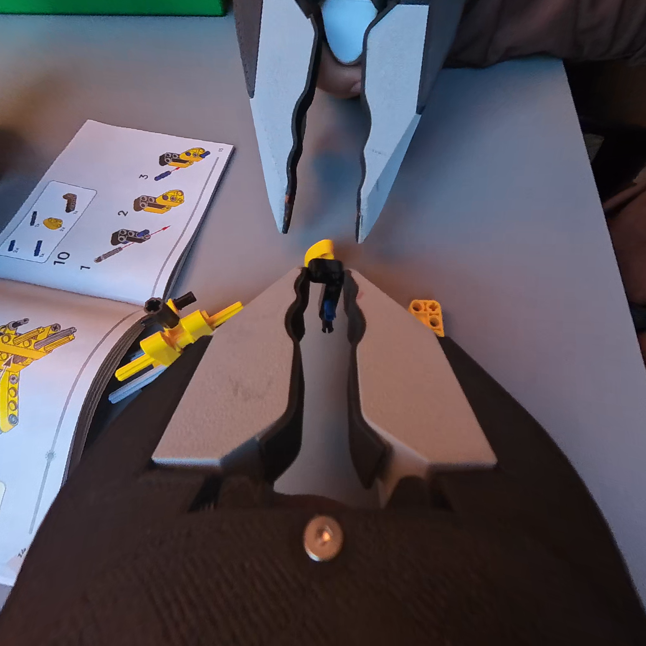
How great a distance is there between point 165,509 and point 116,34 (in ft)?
1.166

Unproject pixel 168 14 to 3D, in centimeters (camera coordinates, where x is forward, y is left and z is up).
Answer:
(26.5, 12.6, 25.6)

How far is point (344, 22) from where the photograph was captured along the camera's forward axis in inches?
6.19

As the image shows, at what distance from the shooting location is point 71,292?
0.178m

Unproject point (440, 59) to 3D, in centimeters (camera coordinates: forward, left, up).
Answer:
(13.7, -5.1, 11.4)

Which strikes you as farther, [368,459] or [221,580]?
[368,459]

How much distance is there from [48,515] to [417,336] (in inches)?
3.37

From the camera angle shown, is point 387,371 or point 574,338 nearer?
point 387,371

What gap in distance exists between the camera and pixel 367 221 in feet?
0.550

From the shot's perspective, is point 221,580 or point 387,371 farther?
point 387,371

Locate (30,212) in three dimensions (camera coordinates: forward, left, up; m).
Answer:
(0.192, 0.167, 0.064)

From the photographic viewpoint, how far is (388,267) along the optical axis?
18.6 centimetres

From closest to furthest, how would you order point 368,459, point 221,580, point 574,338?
point 221,580, point 368,459, point 574,338

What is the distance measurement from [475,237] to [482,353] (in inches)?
2.78

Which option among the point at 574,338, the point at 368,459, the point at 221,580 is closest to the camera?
the point at 221,580

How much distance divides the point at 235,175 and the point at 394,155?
106mm

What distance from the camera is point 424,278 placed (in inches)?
7.25

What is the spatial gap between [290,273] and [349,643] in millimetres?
100

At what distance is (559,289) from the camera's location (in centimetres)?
18.2

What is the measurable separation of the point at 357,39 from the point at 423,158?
0.080m

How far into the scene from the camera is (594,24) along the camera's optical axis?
9.04 inches

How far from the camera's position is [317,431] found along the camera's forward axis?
0.156 meters

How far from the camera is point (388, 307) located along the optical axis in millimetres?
106
